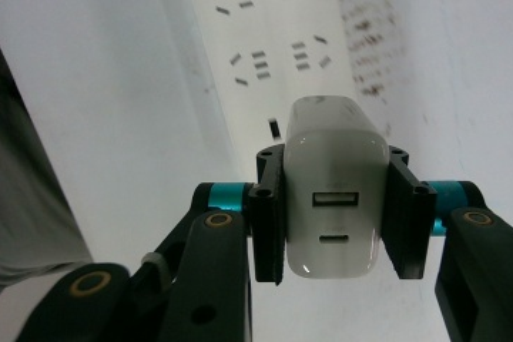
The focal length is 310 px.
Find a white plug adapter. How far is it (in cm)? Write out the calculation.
Pixel: (335, 163)
Endpoints: (287, 186), (385, 186)
Size in pixels = 385 - 287 = 98 px
Actual size ≈ 3.0 cm
Distance from the camera = focal length * actual size / size in pixels = 310 * 3.0 / 98 = 9.5 cm
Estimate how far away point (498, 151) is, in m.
0.26
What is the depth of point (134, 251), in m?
0.24
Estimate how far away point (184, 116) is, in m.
0.22
